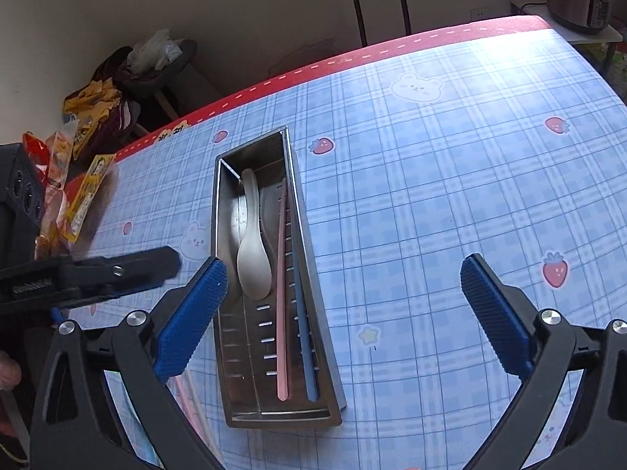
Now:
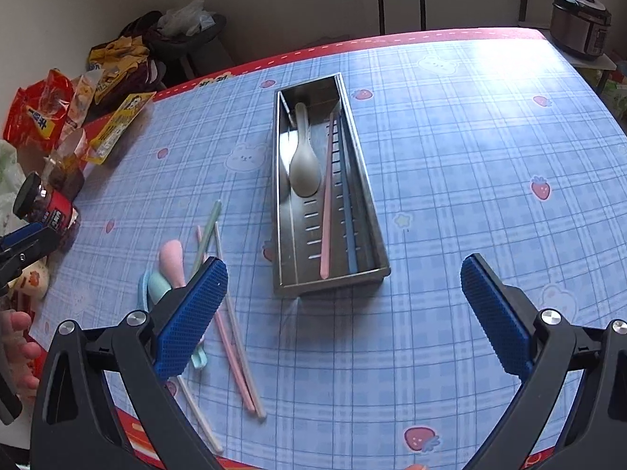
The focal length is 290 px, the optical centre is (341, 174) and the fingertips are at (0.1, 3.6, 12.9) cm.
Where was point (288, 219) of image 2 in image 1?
[238, 330]
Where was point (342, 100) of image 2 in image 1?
[289, 167]
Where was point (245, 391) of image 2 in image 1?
out of view
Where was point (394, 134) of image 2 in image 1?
[359, 207]
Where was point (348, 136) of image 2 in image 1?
[297, 220]
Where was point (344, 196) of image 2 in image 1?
[297, 301]
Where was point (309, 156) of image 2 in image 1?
[258, 247]
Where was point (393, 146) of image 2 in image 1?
[358, 226]
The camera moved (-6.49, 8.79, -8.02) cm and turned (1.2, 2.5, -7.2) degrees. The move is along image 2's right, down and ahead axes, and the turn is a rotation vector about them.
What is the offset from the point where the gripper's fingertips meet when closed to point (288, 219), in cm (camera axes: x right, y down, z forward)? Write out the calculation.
Match in image 1: (238, 330)
Lens distortion: too large to triangulate
Depth ≈ 29.9 cm
Right of the camera ≈ -5.7 cm
Down from the camera ≈ 4.8 cm
Offset = (right, down, depth) − fingertips = (-5.7, 4.8, 29.9) − (0.1, 3.6, 12.9) = (-5.8, 1.2, 17.0) cm
Between the fingers? no
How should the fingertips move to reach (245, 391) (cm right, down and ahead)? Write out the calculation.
Match in image 1: out of view, so can't triangulate
Depth ≈ 19.7 cm
Right of the camera ≈ -8.7 cm
Down from the camera ≈ 19.6 cm
Offset = (right, down, depth) − fingertips = (-8.7, 19.6, 19.7) − (0.1, 3.6, 12.9) = (-8.8, 16.0, 6.8) cm
Between the fingers? no
